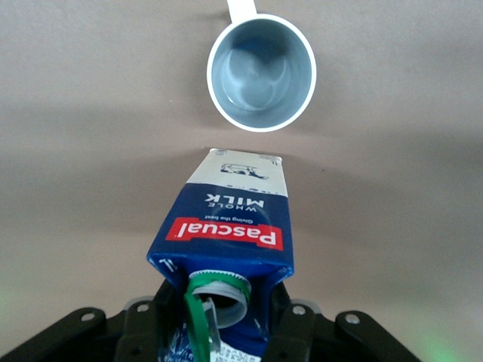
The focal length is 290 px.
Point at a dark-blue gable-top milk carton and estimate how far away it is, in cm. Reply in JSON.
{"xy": [222, 249], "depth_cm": 13.0}
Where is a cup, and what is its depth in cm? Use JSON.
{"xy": [260, 71], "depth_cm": 29.7}
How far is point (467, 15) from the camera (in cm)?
28.3
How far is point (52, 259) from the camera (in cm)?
38.4
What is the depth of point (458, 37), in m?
0.290
